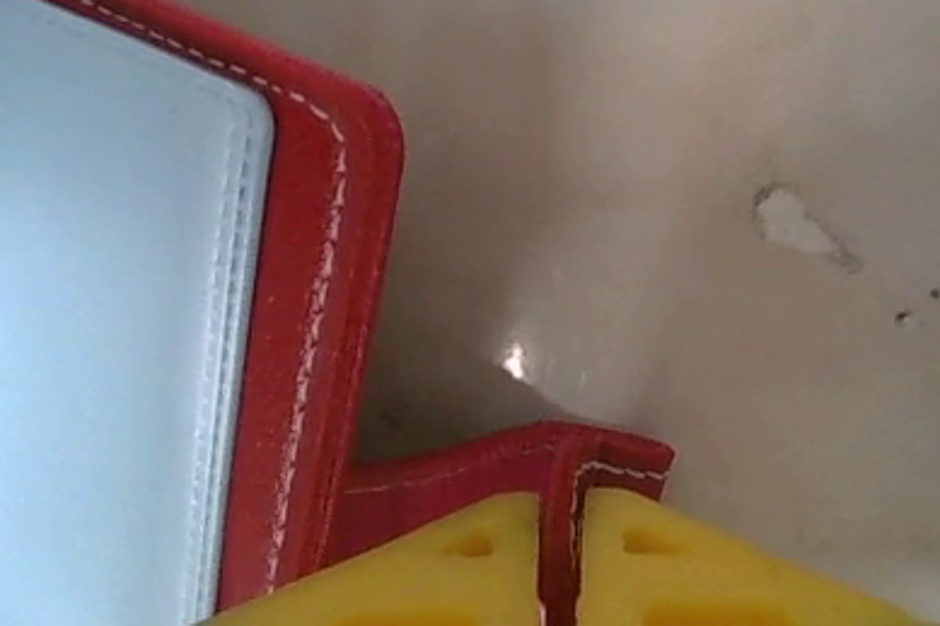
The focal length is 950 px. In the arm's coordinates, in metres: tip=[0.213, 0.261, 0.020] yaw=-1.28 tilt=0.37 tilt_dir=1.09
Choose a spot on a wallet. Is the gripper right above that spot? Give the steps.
Wallet: at (85, 225)
Where the gripper would land: (592, 478)
Error right in the image ~ -0.046 m
Error up in the image ~ 0.031 m
Image right, in the arm's axes = (cos(yaw), sin(yaw)) = (cos(-1.28), sin(-1.28)) = (0.287, -0.958)
Image up, in the arm's axes = (-sin(yaw), cos(yaw)) = (0.958, 0.287)
Move = error right * image right + error up * image up = -0.046 * (0.287, -0.958) + 0.031 * (0.958, 0.287) = (0.016, 0.053) m
New position = tip + move = (0.213, 0.261) + (0.016, 0.053) = (0.229, 0.314) m
Length of the move = sqrt(0.016**2 + 0.053**2) = 0.055 m
Lined up (within 0.02 m)? 0.055 >= 0.02, so no
